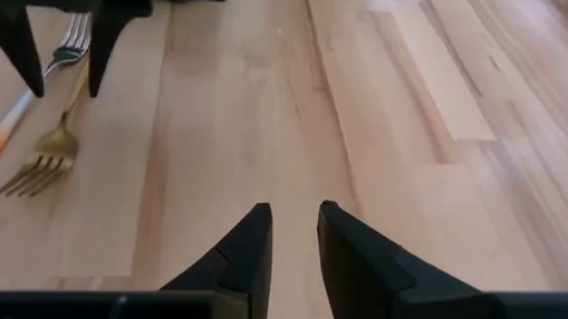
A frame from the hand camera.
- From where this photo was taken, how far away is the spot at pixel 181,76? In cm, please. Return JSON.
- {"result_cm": 28.1}
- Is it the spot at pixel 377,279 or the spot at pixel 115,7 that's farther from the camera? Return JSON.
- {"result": "spot at pixel 115,7"}
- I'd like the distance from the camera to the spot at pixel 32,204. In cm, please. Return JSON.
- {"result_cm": 19.9}
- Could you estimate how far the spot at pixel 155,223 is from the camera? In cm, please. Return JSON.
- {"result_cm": 20.7}
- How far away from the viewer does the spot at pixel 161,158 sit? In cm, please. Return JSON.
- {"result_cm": 23.3}
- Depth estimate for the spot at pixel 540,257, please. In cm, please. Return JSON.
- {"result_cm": 24.6}
